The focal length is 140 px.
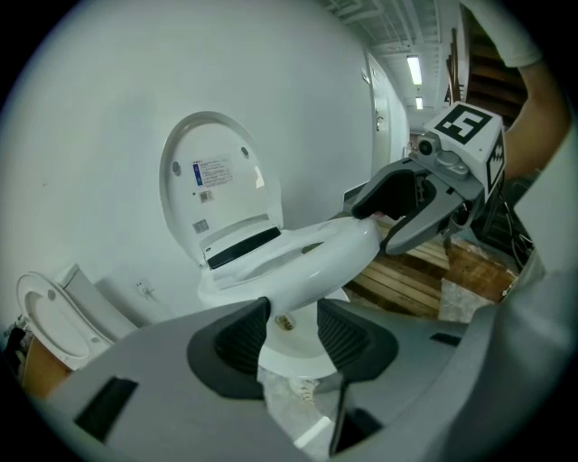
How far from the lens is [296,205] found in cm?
89.6

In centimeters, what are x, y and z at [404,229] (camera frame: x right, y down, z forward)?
(10.6, -0.1, 10.4)

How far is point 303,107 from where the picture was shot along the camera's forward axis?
26.05 inches

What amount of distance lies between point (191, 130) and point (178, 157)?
11.5 centimetres

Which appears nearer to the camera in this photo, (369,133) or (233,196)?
(233,196)

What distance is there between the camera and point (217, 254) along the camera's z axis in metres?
0.439

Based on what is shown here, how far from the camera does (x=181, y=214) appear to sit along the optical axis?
1.279ft

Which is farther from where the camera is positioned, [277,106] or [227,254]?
[277,106]

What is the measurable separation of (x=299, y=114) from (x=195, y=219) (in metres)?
0.796

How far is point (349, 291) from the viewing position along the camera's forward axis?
0.785m

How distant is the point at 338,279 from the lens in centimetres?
10.0

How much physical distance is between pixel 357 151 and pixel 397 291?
1.309m

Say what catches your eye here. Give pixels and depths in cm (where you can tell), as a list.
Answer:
- lid (217, 180): 45.0 cm
- bowl (293, 356)

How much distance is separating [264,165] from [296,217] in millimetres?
480

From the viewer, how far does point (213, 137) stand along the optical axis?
1.349 ft

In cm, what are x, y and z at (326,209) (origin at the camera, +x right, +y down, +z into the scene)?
(31.8, -18.5, 114.4)

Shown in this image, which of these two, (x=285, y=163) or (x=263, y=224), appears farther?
(x=285, y=163)

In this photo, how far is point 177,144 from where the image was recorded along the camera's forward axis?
0.338 meters
